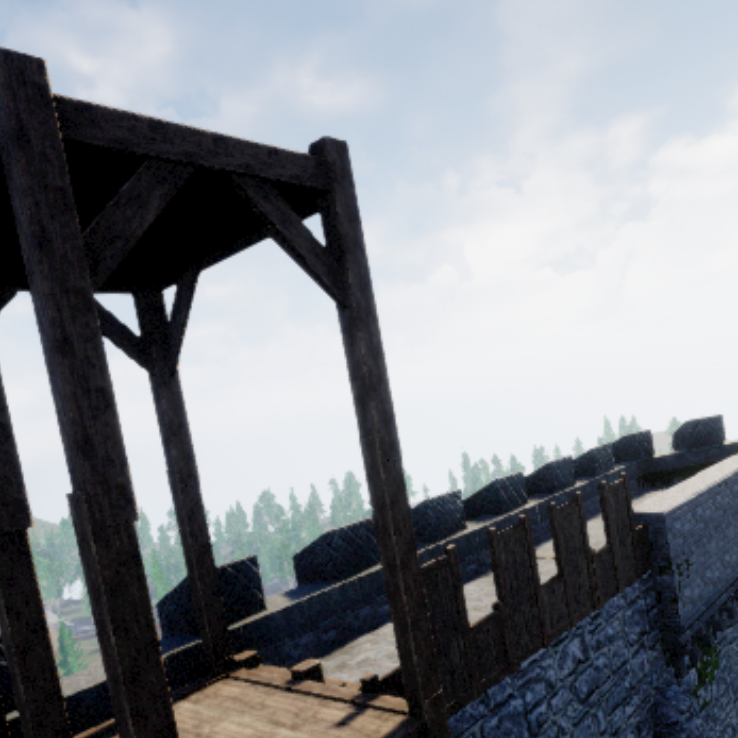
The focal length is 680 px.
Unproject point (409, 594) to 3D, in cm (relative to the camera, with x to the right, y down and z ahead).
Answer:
(42, 237, 678)

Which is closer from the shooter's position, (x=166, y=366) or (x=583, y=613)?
(x=166, y=366)

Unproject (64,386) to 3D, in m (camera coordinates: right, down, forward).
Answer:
(-2.07, 0.16, 4.82)

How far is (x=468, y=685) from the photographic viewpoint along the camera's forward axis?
8.96m

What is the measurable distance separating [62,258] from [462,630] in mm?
6883

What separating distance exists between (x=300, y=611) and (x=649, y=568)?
7.60m

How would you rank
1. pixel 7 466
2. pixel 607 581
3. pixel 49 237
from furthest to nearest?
pixel 607 581 > pixel 7 466 > pixel 49 237

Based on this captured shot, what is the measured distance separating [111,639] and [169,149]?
3.81m

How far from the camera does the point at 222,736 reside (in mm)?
7268

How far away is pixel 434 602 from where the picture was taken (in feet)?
28.8

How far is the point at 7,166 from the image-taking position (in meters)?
5.08

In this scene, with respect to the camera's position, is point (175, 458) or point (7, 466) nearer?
point (7, 466)

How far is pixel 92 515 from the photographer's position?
4719 mm

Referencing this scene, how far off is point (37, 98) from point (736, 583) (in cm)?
1811

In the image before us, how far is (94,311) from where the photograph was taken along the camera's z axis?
5.07 m

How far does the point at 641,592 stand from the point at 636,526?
4.73 ft

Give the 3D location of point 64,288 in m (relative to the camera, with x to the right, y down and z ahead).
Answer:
(-2.08, -0.51, 4.96)

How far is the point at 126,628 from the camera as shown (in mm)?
4698

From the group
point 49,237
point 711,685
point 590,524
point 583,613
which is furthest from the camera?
point 590,524

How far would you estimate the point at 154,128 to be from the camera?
581cm

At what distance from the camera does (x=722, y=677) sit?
52.6 ft

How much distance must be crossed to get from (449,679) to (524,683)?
1982mm
